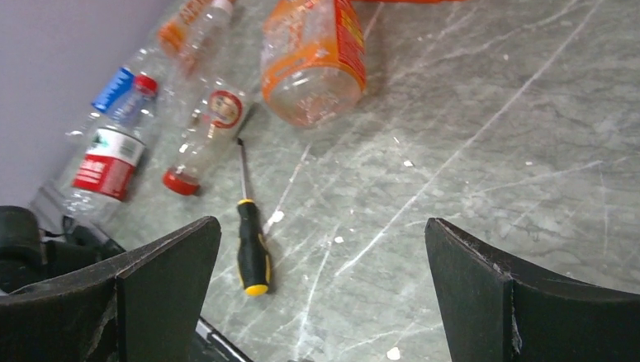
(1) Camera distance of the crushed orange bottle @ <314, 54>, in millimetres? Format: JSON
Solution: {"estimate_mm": 330}
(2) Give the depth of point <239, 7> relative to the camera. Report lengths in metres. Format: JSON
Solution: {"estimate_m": 0.580}
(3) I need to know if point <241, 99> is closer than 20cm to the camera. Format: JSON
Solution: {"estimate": false}
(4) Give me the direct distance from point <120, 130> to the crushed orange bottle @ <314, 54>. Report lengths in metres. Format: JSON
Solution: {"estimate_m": 0.374}
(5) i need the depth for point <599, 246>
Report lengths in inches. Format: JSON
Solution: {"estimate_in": 9.1}
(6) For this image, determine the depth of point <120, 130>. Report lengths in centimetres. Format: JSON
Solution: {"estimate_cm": 55.5}
